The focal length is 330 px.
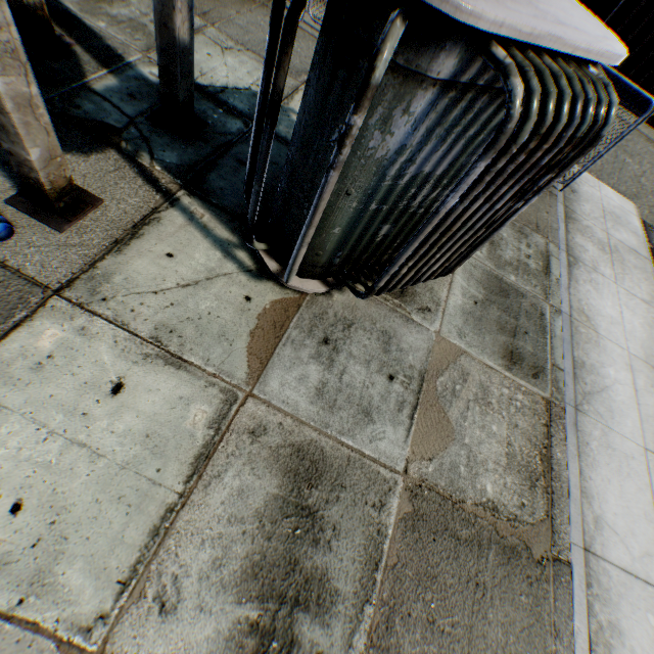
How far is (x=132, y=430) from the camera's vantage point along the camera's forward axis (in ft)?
9.45

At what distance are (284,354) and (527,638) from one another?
3732mm

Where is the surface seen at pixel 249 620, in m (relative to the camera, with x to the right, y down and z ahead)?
(-0.61, 2.32, 2.58)

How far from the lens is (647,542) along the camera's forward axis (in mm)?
4254

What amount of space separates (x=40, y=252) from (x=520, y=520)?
19.5ft

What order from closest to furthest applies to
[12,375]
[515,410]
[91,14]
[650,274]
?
1. [12,375]
2. [515,410]
3. [91,14]
4. [650,274]

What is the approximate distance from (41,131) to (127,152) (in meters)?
1.46

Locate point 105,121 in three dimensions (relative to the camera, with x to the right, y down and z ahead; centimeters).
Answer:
(-293, -273, 433)

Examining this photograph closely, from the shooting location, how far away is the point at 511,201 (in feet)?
10.4

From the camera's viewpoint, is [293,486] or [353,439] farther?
[353,439]

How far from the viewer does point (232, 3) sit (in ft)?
22.6

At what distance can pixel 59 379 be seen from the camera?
287 cm

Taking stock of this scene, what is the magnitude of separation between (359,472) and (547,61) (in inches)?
149

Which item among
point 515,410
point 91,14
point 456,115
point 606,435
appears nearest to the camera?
point 456,115

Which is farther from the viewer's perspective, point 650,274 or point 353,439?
point 650,274

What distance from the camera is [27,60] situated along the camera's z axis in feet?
8.17

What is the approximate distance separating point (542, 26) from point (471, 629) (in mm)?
4886

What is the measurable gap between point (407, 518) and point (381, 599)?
0.71 metres

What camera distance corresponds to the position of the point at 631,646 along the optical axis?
354 centimetres

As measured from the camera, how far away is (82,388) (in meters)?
2.89

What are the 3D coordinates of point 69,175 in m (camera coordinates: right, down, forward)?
(-2.64, -1.56, 3.36)

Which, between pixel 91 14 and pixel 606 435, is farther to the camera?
pixel 91 14

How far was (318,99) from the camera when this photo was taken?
2.50 m
